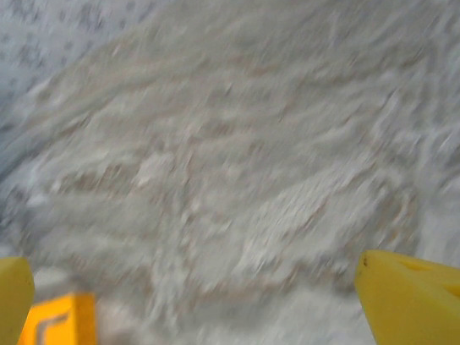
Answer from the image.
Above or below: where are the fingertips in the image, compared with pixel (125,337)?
Above

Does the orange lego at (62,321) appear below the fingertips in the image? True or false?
True

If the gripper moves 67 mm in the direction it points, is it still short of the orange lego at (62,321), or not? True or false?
True

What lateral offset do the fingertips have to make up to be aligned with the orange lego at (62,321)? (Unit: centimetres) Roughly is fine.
Left 13 cm

